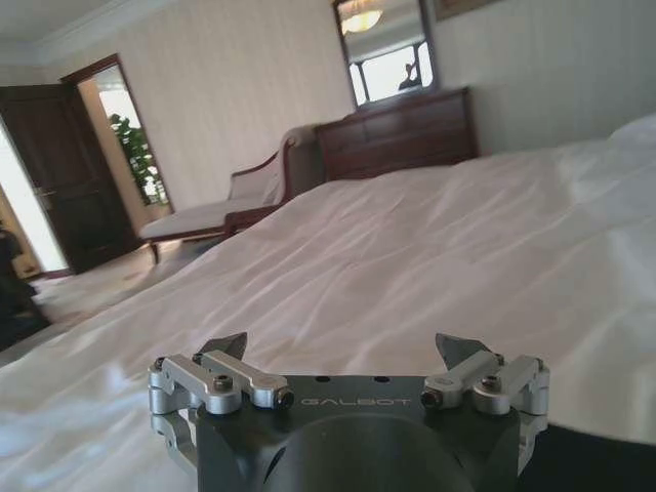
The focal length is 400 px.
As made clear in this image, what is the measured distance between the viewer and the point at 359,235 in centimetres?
85.4

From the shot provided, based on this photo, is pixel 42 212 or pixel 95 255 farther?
pixel 95 255

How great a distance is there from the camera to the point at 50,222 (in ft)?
13.437

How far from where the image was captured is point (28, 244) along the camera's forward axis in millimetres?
4257

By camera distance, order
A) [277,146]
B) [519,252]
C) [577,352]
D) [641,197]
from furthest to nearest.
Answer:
[277,146]
[641,197]
[519,252]
[577,352]

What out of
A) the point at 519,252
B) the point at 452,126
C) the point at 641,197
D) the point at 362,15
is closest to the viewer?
the point at 519,252

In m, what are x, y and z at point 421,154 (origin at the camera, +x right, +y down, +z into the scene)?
(0.713, -0.695, 2.916)

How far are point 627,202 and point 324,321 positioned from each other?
524 millimetres

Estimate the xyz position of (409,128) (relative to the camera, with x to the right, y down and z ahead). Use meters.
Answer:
(0.616, -0.871, 2.880)

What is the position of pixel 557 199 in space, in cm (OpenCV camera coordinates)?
(45.1, -9.8, 77.1)

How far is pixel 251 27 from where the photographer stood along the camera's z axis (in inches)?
138.00

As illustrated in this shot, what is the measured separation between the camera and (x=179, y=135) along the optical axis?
13.687 feet

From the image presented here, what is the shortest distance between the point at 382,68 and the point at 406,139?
29.33 inches

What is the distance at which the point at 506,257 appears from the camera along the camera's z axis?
1.864 ft

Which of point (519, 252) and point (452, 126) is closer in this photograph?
point (519, 252)

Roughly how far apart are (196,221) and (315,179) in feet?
3.699

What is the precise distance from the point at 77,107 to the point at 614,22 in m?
5.059

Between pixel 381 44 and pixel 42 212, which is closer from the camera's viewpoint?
pixel 381 44

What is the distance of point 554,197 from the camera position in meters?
0.790

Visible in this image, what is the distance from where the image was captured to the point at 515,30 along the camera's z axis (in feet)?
9.374

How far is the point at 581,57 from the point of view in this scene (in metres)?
2.780

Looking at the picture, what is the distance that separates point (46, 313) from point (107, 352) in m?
3.297

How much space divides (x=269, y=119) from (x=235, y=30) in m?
0.818
